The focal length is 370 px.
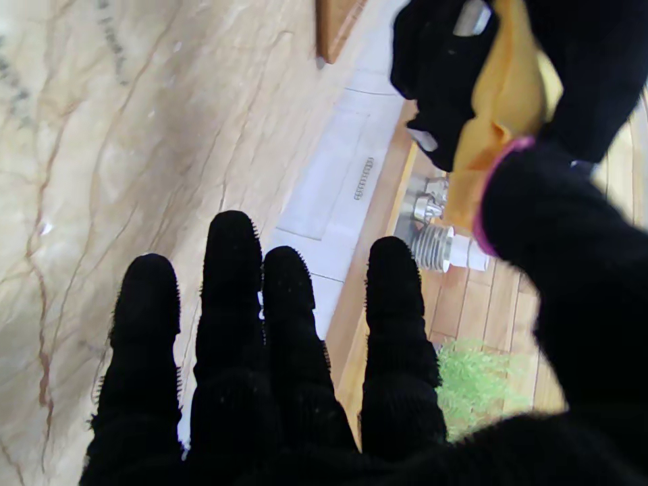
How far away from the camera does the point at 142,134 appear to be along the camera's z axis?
20.4cm

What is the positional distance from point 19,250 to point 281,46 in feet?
0.948

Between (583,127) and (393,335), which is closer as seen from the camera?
(393,335)

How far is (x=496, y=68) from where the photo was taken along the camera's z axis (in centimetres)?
13.9

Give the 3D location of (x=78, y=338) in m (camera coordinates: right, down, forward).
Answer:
(-0.142, 0.055, 0.203)

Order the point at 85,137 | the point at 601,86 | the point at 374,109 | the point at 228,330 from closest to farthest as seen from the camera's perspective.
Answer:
the point at 228,330 < the point at 601,86 < the point at 85,137 < the point at 374,109

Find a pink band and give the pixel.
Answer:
[483,236]

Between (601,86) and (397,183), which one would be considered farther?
(397,183)

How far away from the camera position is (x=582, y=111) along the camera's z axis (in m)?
0.132

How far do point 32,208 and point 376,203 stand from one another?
42.7cm

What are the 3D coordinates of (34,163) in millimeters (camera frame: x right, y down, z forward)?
(-123, -34, 147)

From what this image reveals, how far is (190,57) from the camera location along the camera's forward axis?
0.732ft

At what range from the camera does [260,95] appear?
1.100ft

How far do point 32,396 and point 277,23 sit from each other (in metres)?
0.330

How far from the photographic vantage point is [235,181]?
34.1 centimetres

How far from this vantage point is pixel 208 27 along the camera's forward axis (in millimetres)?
230

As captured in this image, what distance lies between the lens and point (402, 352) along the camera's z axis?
0.353ft

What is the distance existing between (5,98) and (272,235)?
39.2 cm
